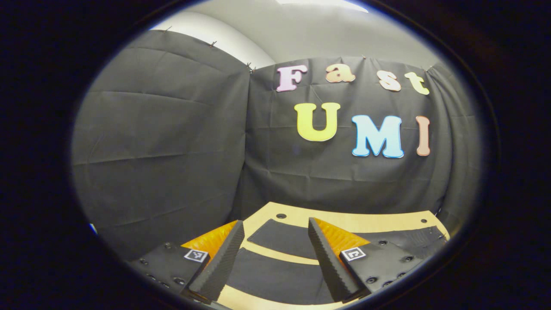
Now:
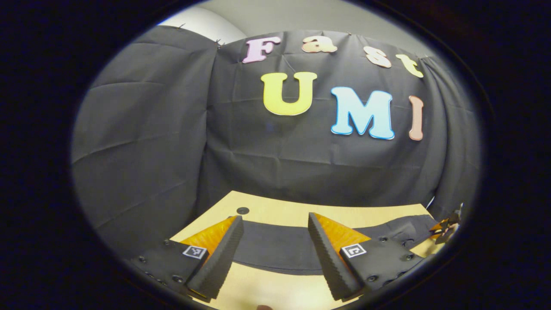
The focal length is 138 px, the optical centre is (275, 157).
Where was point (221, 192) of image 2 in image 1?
[255, 205]
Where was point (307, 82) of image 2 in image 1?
[332, 112]
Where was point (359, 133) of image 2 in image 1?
[375, 154]
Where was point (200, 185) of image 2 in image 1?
[236, 198]
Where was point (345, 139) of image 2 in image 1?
[363, 160]
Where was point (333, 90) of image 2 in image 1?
[353, 118]
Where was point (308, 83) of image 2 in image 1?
[333, 113]
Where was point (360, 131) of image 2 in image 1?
[376, 153]
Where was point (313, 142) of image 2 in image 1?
[338, 163]
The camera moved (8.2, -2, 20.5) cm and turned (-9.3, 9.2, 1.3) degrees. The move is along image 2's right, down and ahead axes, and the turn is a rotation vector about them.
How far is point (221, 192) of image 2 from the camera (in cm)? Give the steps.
In image 1: (255, 205)
Lens distortion: too large to triangulate
Depth ≈ 116.0 cm
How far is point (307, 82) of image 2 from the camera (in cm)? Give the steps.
In image 1: (332, 112)
Lens distortion: too large to triangulate
Depth ≈ 76.6 cm
